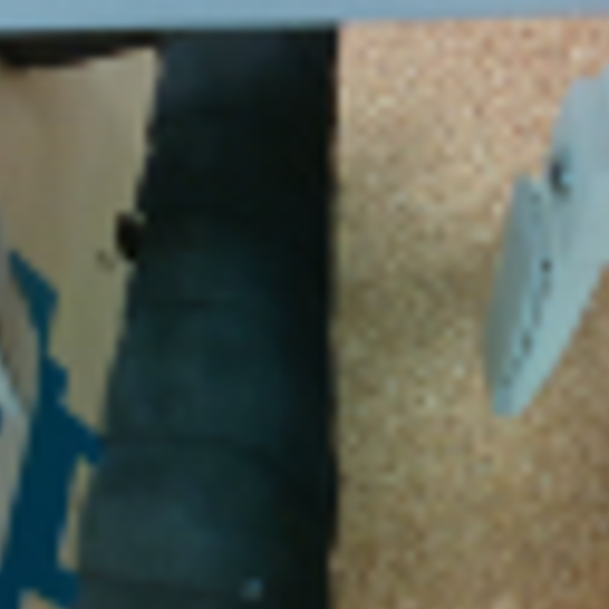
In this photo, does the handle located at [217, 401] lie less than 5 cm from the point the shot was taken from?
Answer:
nope
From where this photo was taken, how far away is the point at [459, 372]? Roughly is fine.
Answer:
~30 cm
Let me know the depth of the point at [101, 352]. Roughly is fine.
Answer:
~24 cm
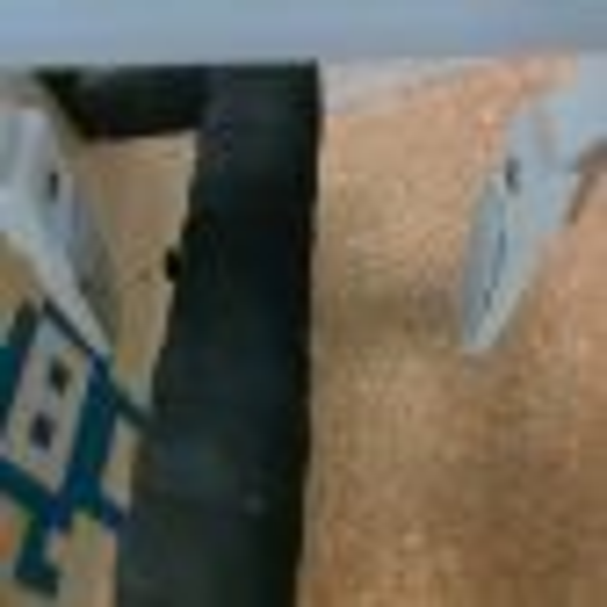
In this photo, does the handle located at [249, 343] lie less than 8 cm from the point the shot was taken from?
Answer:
nope
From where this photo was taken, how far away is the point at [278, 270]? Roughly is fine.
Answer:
~16 cm
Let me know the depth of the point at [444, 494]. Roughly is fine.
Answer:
~28 cm
